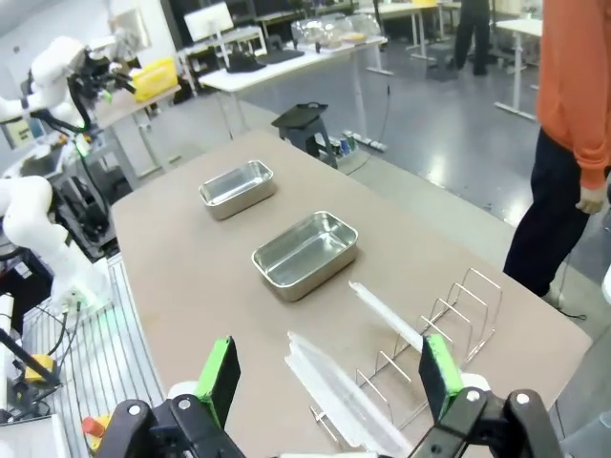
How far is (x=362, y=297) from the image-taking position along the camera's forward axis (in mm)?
539

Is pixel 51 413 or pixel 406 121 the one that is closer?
pixel 51 413

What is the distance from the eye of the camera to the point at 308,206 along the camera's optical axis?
798 mm

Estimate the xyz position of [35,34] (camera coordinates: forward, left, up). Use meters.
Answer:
(3.700, 4.277, 3.337)

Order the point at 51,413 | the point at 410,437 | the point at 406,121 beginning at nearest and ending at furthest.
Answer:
the point at 410,437 → the point at 51,413 → the point at 406,121

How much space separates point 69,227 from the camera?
2534 mm

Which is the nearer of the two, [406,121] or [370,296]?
[370,296]

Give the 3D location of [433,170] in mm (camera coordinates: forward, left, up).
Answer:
(2120, -877, 453)

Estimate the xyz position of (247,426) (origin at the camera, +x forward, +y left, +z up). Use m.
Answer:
(0.456, 0.075, -0.272)

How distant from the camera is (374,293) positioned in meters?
0.566

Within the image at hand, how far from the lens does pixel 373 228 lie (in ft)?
2.221

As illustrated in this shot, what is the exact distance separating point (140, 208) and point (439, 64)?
3715 millimetres

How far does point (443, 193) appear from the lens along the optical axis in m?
1.921

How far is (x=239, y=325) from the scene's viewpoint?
1.986ft

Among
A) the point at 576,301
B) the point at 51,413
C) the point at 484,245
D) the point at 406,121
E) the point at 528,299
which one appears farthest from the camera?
the point at 406,121

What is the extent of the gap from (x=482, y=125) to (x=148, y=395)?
271.4 cm

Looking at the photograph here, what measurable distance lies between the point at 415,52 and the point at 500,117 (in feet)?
7.894

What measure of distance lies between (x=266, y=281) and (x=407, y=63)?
4.205 metres

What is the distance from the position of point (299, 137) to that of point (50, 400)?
6.620ft

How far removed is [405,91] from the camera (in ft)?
10.382

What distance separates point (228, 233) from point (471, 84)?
322.6 cm

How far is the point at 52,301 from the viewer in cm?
90.4

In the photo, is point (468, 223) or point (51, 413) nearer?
point (51, 413)
